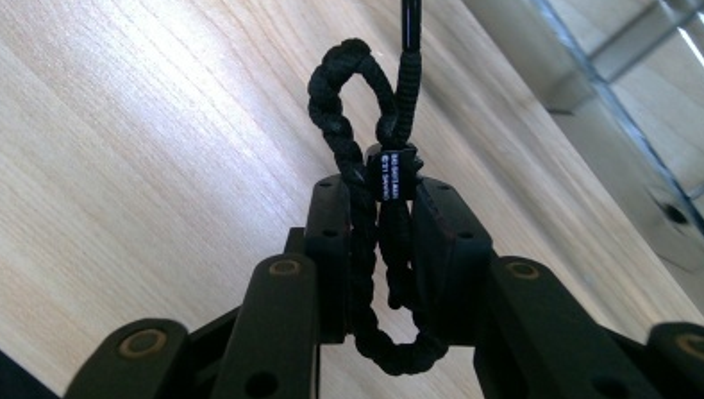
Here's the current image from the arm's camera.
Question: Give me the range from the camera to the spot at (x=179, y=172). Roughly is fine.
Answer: 13 centimetres.

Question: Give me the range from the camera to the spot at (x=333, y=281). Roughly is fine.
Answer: 7 centimetres.

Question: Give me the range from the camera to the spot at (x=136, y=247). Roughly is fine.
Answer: 14 centimetres.

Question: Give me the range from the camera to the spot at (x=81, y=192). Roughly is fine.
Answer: 13 centimetres.

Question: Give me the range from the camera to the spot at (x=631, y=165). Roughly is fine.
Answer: 13 centimetres.

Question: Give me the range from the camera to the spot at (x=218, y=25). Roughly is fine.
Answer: 12 centimetres.

